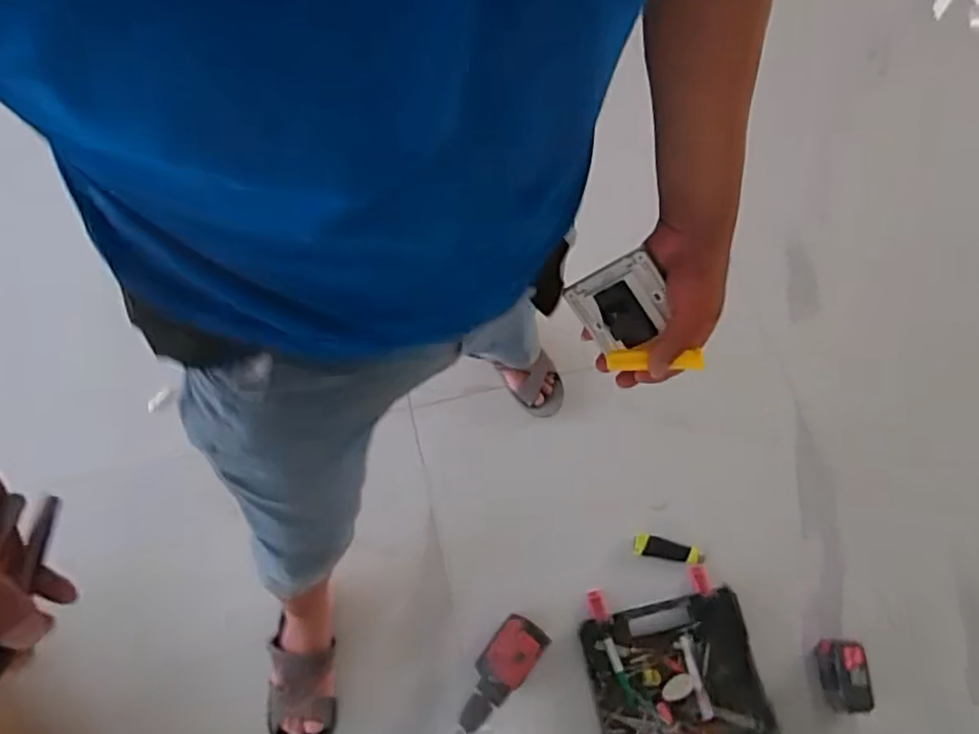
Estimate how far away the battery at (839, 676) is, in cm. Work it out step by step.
Edges: (835, 638), (851, 714)
Real size ≈ 13.7 cm
Apparent size = √((851 − 835)² + (714 − 638)²) = 78 px
Focal length ≈ 650 px
Depth = focal length × real size / apparent size = 650 × 13.7 / 78 = 114.2 cm
